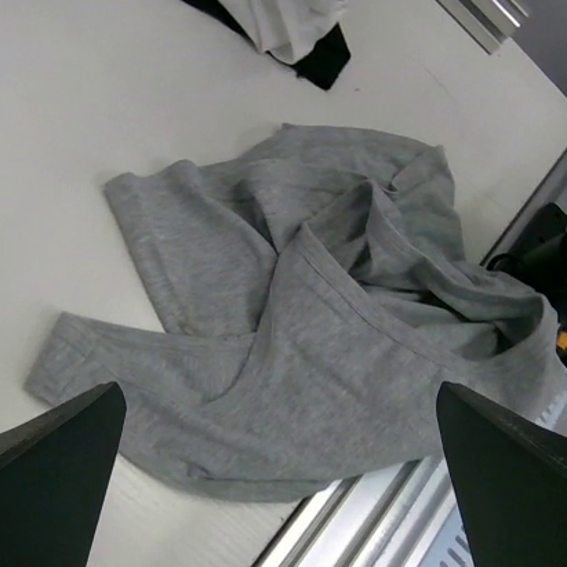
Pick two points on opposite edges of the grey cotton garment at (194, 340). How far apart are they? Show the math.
Real size: about 32.8 cm
Opposite edges: (29, 390), (465, 260)
Apparent size = sqrt((465 - 29)^2 + (390 - 260)^2) = 455 px
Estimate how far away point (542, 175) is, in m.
0.53
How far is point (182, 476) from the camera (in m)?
0.33
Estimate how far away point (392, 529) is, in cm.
36.7
